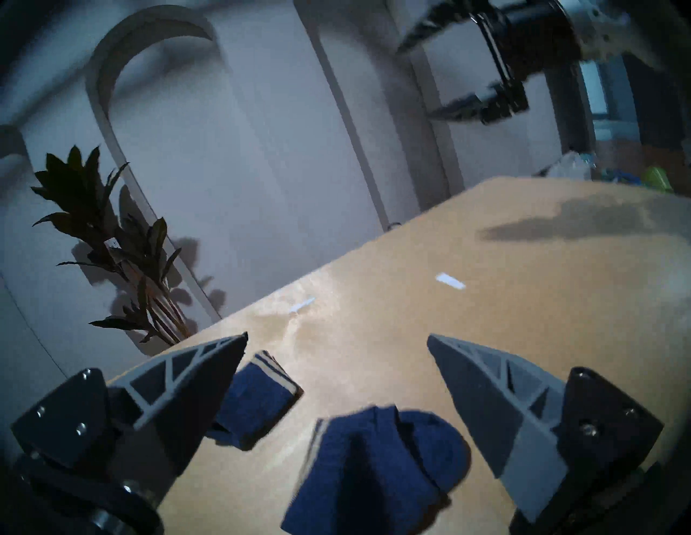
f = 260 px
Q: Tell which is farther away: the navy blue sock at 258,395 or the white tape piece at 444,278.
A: the white tape piece
